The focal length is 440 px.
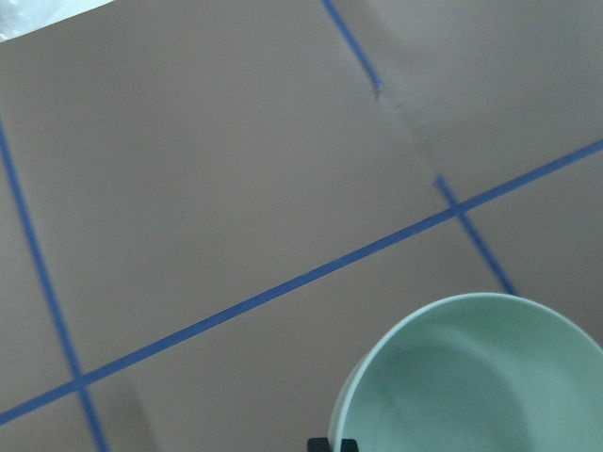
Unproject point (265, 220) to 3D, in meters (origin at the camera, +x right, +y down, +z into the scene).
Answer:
(-0.037, -0.008, 0.439)

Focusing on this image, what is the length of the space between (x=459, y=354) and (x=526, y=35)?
0.427m

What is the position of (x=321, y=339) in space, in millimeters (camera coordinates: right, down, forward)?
(18, 103, 406)

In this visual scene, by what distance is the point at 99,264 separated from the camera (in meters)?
0.431

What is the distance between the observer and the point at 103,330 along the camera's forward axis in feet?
1.355

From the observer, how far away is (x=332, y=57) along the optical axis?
1.609 feet

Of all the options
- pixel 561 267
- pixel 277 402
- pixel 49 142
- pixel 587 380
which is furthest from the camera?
pixel 49 142

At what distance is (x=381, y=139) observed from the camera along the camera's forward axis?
461mm

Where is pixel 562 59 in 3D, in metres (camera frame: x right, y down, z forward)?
(0.288, -0.187, 0.484)

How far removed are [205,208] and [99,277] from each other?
12.2cm

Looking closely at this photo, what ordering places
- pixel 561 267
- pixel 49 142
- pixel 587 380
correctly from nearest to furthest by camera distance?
pixel 587 380 < pixel 561 267 < pixel 49 142

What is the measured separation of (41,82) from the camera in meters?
0.490

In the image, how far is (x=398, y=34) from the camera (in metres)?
0.497

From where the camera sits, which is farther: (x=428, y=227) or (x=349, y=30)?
(x=349, y=30)

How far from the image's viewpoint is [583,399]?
0.665 feet

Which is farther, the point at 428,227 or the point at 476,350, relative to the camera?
the point at 428,227

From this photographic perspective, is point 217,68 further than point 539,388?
Yes

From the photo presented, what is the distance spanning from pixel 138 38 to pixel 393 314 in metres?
0.416

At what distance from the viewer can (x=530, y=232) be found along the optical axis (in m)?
0.430

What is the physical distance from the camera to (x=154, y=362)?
0.404 metres

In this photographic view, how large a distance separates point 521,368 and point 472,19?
16.89 inches

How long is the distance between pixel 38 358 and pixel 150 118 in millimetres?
263

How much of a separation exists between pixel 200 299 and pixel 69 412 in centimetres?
15.1
